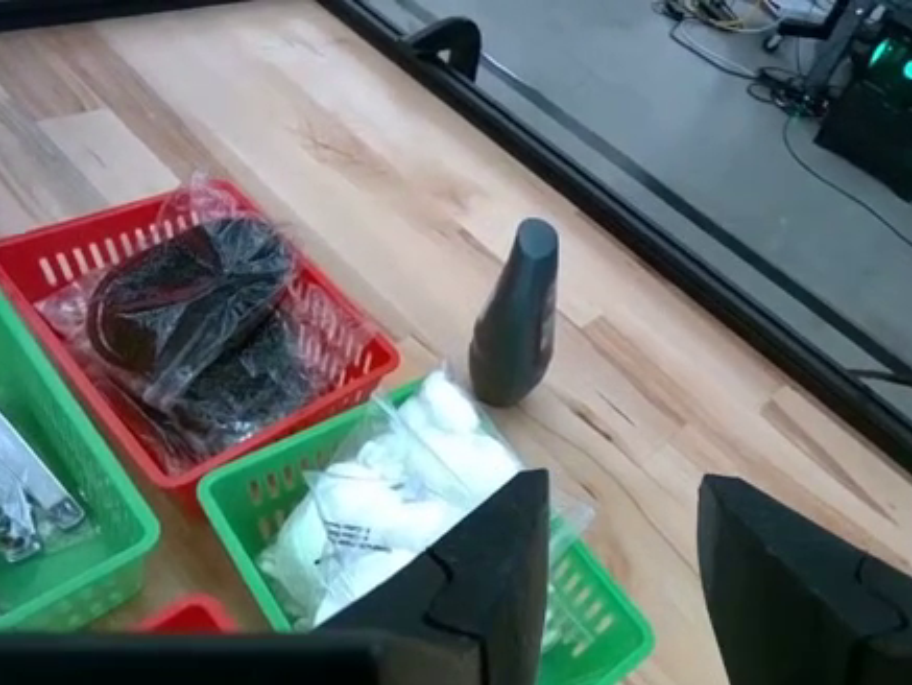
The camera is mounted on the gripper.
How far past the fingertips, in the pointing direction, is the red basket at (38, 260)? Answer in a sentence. Moving straight along its axis, the tool tip reaches the level of the red basket at (38, 260) after 8.3 in.
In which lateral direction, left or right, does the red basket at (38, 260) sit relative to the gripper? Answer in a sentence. Compared with the jaws, the red basket at (38, 260) is off to the left.
